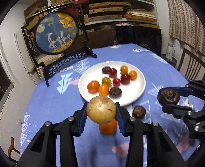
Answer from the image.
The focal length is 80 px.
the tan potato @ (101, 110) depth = 9 cm
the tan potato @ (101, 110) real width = 4 cm
